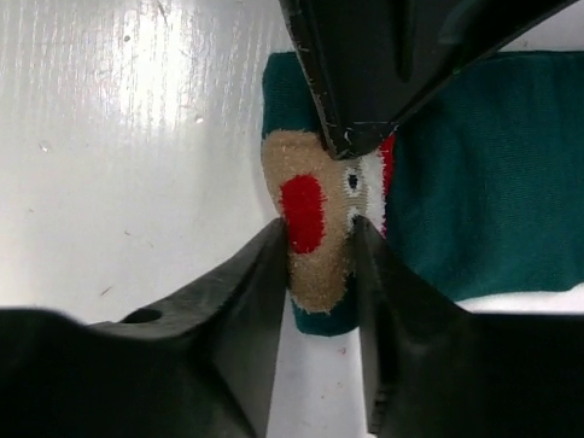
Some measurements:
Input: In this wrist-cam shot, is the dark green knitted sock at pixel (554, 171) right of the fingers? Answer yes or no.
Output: Yes
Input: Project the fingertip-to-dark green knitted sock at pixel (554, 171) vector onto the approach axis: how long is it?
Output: Approximately 2.8 cm
